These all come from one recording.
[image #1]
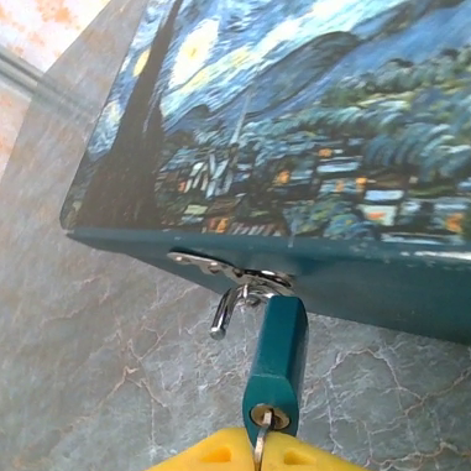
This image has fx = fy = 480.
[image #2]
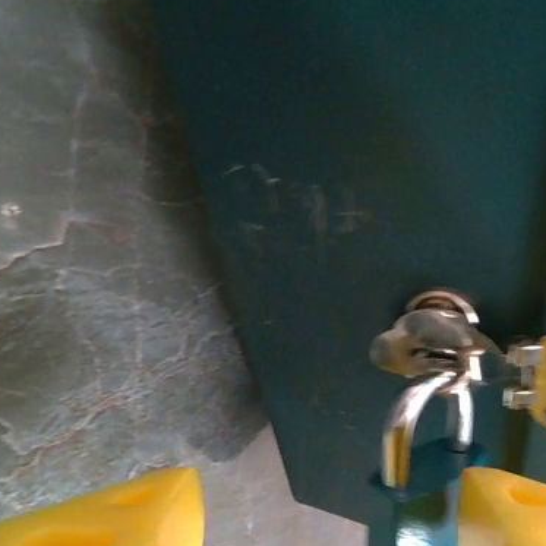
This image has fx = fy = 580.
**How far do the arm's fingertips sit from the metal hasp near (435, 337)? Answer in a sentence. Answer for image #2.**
The Euclidean distance from the gripper fingertips to the metal hasp near (435, 337) is 3.1cm.

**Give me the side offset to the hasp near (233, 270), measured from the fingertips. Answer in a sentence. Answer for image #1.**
With respect to the gripper tips, the lateral displacement of the hasp near (233, 270) is 0.7cm left.

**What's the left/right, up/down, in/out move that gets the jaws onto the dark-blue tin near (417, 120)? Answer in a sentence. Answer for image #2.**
Reaching the dark-blue tin near (417, 120) means the fingers travel 1.2cm right, 5.7cm up and 1.5cm forward.

